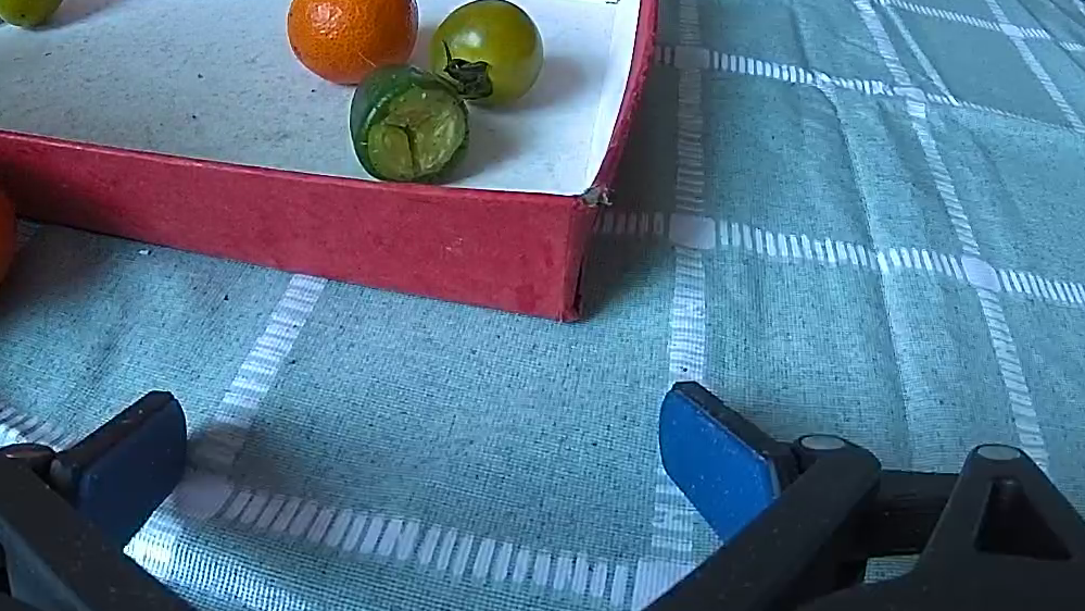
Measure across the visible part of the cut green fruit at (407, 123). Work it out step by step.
Physical size ≈ 3.1 cm
Edges: (350, 123), (467, 123)
Apparent size = 467 − 350 = 117 px
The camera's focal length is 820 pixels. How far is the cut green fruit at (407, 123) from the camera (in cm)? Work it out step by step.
Distance from the camera = focal length × physical size / apparent size = 820 × 3.1 / 117 = 21.7 cm
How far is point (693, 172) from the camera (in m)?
0.23
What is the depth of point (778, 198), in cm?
21.5
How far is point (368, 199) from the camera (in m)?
0.17
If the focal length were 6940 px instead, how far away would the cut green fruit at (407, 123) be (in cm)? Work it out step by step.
Distance from the camera = focal length × physical size / apparent size = 6940 × 3.1 / 117 = 183.9 cm
